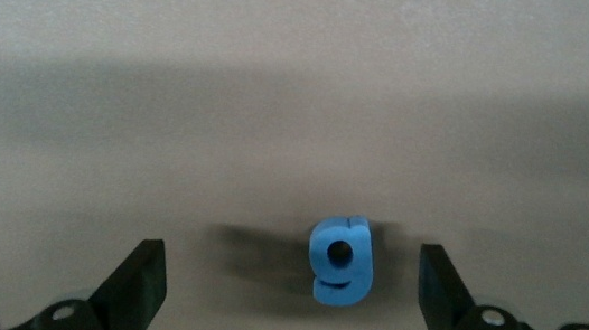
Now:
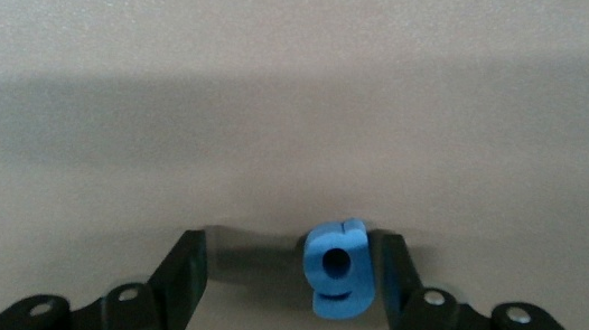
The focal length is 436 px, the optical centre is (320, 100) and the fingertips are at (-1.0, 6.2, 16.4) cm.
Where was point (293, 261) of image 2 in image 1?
[292, 246]
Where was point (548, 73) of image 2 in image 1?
[548, 104]
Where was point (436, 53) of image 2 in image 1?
[447, 72]
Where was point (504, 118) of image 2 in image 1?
[504, 139]
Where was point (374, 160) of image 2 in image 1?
[378, 160]
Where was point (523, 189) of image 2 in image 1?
[514, 205]
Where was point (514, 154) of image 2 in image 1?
[510, 173]
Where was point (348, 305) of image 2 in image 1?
[348, 293]
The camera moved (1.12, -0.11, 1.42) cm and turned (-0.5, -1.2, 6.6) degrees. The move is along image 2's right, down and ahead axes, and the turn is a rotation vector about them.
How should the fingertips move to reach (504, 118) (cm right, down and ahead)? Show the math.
Match in image 1: (504, 139)
Lens distortion: small
Corrected for the turn = (504, 139) rotated by (0.5, 1.2, -6.6) degrees = (518, 113)
Disparity in x = 518 - 504 = 14 px
Pixels from centre = 518 - 320 = 198 px
Depth = (focal length · move right - pixels from centre · move ahead) / disparity = (436 · 1.12 - 198 · 1.42) / 14 = (488.32 - 281.16) / 14 = 207.16 / 14 = 14.8 cm
Right of the camera = (x - centre x) · depth / focal length = (504 - 320) · 14.8 / 436 = 6.2 cm
Down from the camera = (y - centre y) · depth / focal length = (118 - 100) · 14.8 / 436 = 0.6 cm
Offset = (right, down, depth) - fingertips = (6.2, 0.6, 14.8) - (-1.0, 6.2, 16.4) = (7.2, -5.6, -1.6) cm
Between the fingers? no
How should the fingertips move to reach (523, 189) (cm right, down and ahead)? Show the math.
Match in image 1: (514, 205)
Lens distortion: small
Corrected for the turn = (514, 205) rotated by (0.5, 1.2, -6.6) degrees = (535, 178)
Disparity in x = 535 - 523 = 12 px
Pixels from centre = 535 - 320 = 215 px
Depth = (focal length · move right - pixels from centre · move ahead) / disparity = (436 · 1.12 - 215 · 1.42) / 12 = (488.32 - 305.3) / 12 = 183.02 / 12 = 15.3 cm
Right of the camera = (x - centre x) · depth / focal length = (523 - 320) · 15.3 / 436 = 7.1 cm
Down from the camera = (y - centre y) · depth / focal length = (189 - 100) · 15.3 / 436 = 3.1 cm
Offset = (right, down, depth) - fingertips = (7.1, 3.1, 15.3) - (-1.0, 6.2, 16.4) = (8.1, -3.1, -1.1) cm
Between the fingers? no
